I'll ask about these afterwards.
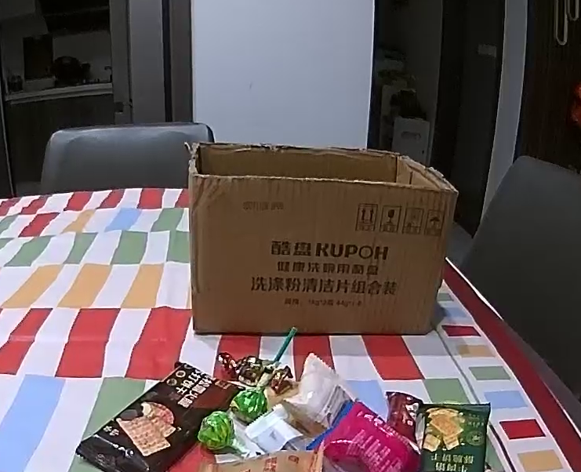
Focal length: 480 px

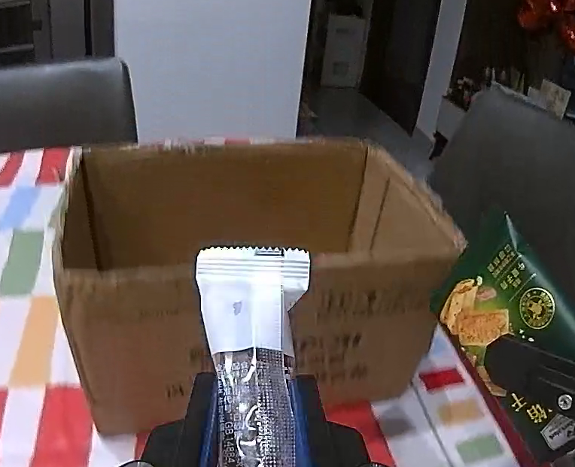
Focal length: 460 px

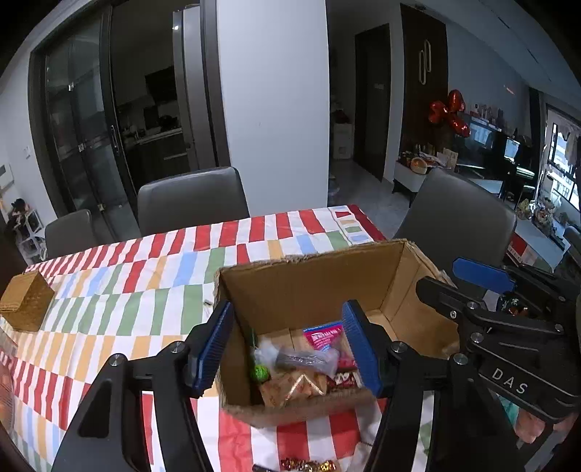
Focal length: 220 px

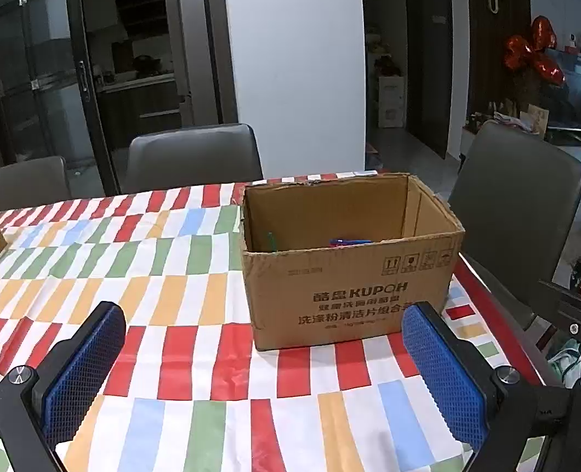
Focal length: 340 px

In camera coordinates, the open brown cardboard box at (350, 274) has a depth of 1.1 feet.
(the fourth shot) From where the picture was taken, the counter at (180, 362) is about 1.2 feet away.
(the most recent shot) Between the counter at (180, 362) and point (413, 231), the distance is 1.2 feet.
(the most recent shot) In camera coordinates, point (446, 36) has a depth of 7.7 feet.
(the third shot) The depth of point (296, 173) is 4.4 feet.
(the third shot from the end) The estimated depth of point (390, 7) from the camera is 10.3 feet.
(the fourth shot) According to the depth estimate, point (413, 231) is 1.5 feet from the camera.
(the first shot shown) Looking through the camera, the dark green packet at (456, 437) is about 1.0 feet away.
